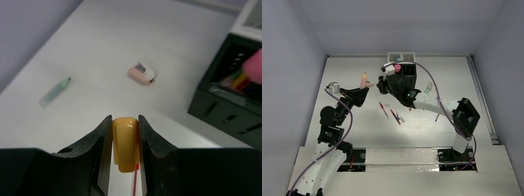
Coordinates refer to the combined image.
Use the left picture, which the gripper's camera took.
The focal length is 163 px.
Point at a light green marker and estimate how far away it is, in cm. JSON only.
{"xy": [55, 92], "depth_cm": 41.3}
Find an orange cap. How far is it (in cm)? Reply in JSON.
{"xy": [125, 143], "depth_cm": 12.9}
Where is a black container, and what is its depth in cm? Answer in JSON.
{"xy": [225, 98], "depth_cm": 20.9}
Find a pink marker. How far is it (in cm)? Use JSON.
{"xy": [253, 65], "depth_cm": 20.7}
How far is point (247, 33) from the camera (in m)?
0.236
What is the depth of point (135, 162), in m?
0.134
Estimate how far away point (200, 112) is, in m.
0.290
